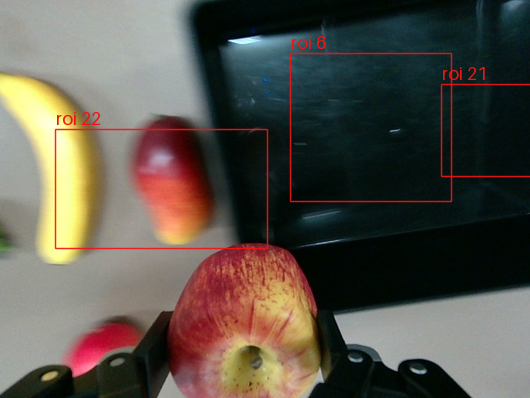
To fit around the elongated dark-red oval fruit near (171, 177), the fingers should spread 2.4 inches.
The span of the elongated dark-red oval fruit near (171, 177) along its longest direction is 4.4 inches.
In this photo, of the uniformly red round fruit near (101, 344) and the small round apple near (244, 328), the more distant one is the uniformly red round fruit.
